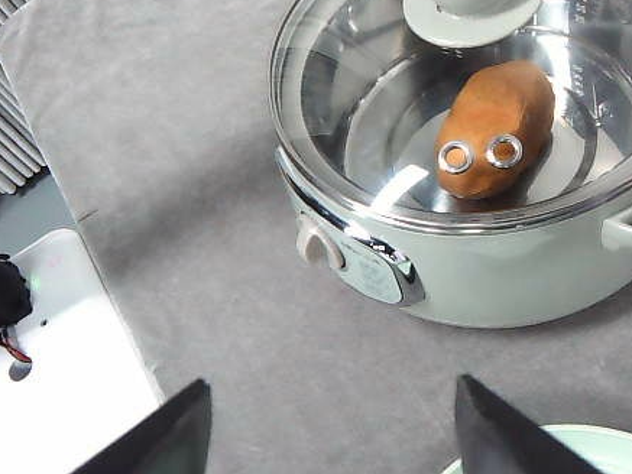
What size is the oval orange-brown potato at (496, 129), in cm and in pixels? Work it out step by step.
Physical size ≈ 9.0 cm
Edges: (463, 196), (530, 62)
Size in the image = √((530 - 463)² + (196 - 62)²) = 150 px
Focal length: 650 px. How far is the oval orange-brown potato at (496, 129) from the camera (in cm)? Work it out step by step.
Depth = focal length · physical size / size in the image = 650 · 9.0 / 150 = 39.0 cm
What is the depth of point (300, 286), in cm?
46.6
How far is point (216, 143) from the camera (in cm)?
55.4
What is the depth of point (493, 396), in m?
0.115
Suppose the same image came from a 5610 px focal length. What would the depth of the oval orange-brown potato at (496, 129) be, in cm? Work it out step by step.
Depth = focal length · physical size / size in the image = 5610 · 9.0 / 150 = 336.6 cm
